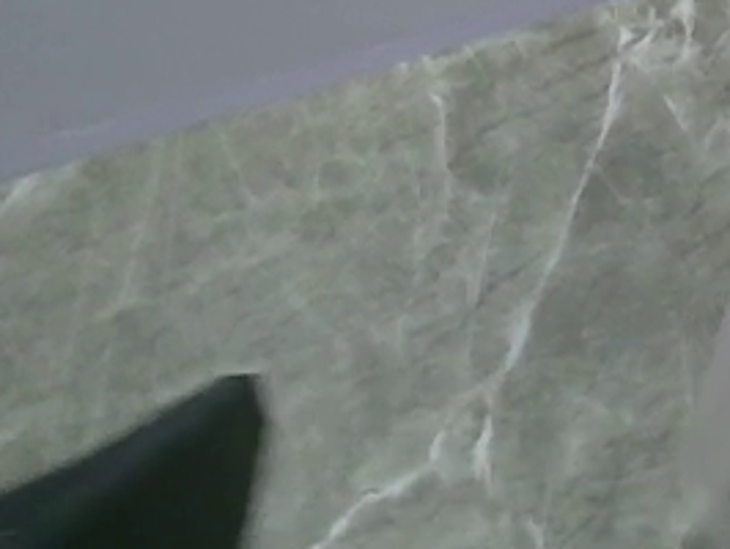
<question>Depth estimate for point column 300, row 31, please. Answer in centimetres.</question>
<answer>39.7 cm.</answer>
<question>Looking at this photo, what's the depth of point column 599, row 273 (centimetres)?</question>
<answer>37.3 cm.</answer>
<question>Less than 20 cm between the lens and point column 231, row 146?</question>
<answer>No.</answer>
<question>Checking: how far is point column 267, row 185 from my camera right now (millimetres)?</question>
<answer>413 mm.</answer>
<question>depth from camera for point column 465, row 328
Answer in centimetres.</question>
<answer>37.8 cm.</answer>
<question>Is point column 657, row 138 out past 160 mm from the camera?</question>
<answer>Yes.</answer>
